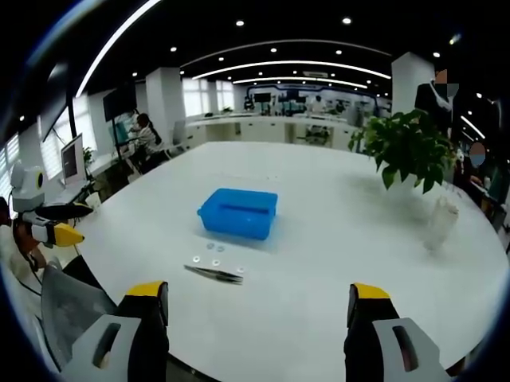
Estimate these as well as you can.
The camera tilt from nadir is 61 deg.
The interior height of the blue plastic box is 48mm.
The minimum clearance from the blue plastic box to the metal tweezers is 93mm.
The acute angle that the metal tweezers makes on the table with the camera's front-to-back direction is 75 deg.
